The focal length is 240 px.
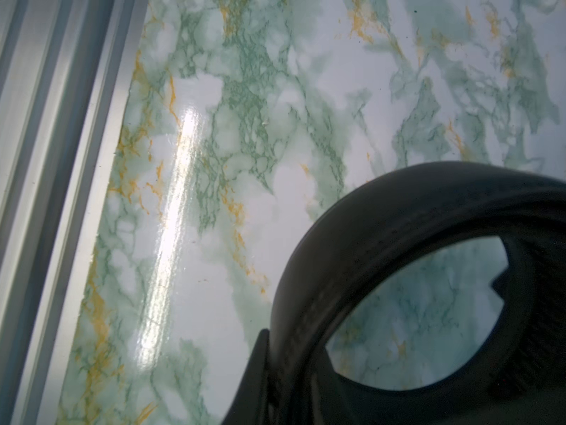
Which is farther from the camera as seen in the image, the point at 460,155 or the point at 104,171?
the point at 460,155

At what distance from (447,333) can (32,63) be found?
1.143 ft

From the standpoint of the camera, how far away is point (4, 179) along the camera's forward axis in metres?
0.155

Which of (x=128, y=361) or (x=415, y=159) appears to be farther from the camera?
(x=415, y=159)

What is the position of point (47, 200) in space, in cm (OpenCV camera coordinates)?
(-15.4, -0.8, 15.6)

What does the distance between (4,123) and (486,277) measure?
361mm

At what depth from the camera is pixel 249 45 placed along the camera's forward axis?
18.3 centimetres

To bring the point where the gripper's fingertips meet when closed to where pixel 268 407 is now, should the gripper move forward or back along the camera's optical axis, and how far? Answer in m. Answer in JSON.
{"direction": "back", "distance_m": 0.023}

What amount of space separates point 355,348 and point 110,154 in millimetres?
214

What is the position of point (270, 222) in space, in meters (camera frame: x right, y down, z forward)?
(-0.009, 0.007, 0.173)

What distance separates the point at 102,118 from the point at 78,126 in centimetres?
1.6

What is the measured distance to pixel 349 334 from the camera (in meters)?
0.172

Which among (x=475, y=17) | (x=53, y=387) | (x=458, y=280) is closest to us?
(x=53, y=387)

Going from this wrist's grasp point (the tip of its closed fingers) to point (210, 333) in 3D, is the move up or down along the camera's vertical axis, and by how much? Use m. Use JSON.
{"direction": "down", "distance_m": 0.027}

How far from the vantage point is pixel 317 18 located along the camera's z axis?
0.191 m

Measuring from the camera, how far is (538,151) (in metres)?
0.204

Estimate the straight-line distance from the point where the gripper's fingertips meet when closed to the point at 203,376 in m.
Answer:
0.098

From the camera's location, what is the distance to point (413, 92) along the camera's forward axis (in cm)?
19.6

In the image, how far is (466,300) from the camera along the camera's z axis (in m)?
0.184

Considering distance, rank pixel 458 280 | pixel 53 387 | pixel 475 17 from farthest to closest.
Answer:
pixel 475 17, pixel 458 280, pixel 53 387

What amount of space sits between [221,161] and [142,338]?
12.2 cm

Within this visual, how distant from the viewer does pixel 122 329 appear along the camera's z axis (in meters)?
0.156

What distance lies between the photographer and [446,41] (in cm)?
20.4

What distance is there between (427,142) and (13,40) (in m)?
0.311

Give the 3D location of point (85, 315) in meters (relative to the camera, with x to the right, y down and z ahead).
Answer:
(-0.127, 0.061, 0.154)

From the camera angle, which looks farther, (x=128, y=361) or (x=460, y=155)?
(x=460, y=155)

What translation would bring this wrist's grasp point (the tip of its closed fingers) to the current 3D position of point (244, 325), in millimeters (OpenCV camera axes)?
(-27, 23, 68)
